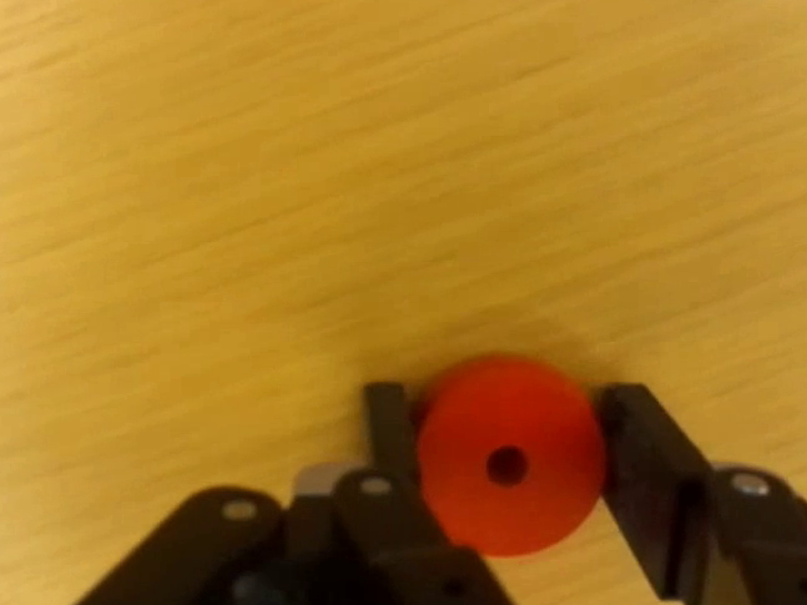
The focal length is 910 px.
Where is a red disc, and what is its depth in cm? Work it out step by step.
Location: (508, 434)
Endpoints: (512, 357), (512, 554)
Span in pixels = 554 - 357 = 197 px
Actual span: about 3.5 cm
Depth = focal length * actual span / span in pixels = 910 * 3.5 / 197 = 16.2 cm
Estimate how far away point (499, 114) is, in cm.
15.9
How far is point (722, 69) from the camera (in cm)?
15.8
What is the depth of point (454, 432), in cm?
16.0
